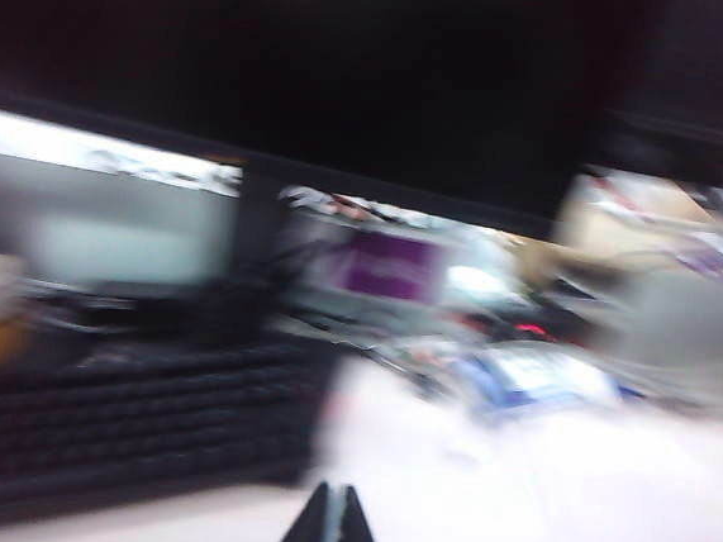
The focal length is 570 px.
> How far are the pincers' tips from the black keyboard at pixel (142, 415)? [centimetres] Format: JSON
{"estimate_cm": 44.7}
